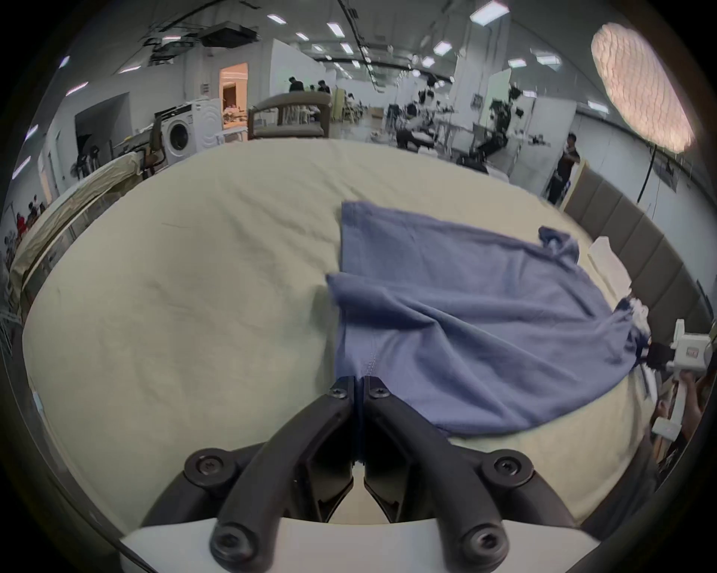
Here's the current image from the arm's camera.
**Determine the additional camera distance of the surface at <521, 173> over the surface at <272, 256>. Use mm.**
2098 mm

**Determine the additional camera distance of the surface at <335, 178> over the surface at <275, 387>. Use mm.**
265 mm

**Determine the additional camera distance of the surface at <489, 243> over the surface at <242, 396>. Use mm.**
180 mm

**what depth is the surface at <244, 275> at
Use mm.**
196 mm

